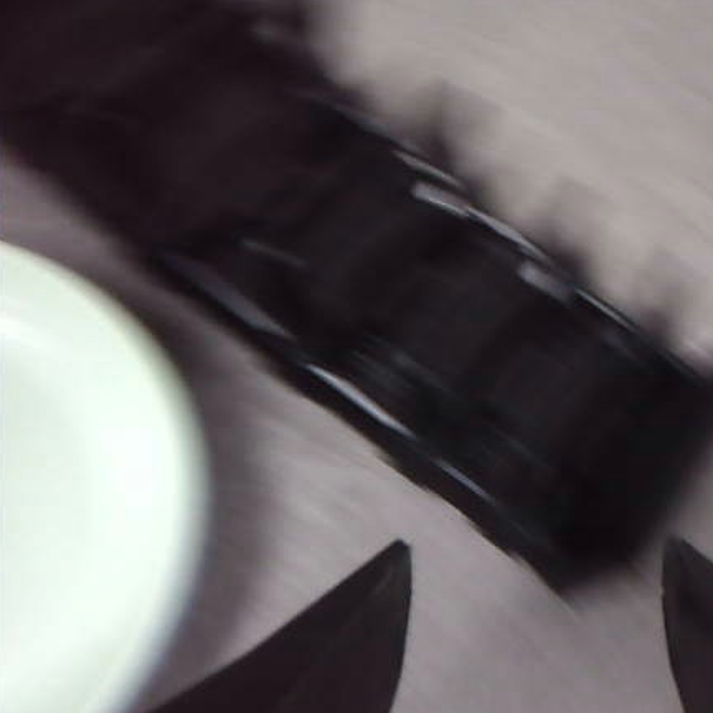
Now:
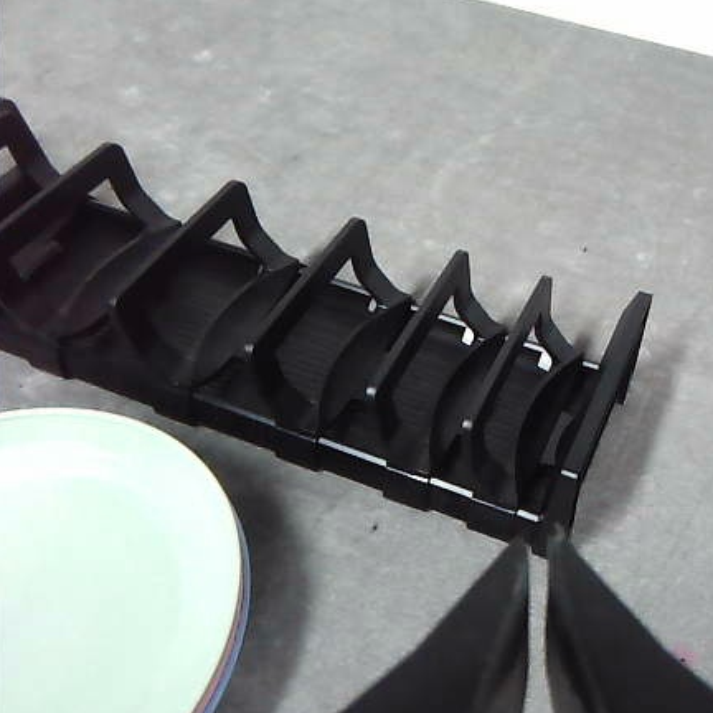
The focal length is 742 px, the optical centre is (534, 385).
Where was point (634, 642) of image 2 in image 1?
on the gripper
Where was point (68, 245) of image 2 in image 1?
out of view
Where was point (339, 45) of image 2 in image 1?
out of view
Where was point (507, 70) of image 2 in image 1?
out of view
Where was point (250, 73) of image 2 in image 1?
out of view
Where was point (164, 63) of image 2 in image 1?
out of view
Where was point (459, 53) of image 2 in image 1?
out of view
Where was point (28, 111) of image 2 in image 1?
out of view
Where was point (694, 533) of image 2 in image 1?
out of view
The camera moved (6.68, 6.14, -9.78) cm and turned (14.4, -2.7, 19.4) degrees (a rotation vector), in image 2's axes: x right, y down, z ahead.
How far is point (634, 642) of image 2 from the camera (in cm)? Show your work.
In image 1: it moves with the camera, so can't triangulate
Estimated depth ≈ 8.6 cm
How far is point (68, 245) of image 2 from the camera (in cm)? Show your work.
In image 1: out of view, so can't triangulate
Estimated depth ≈ 45.0 cm
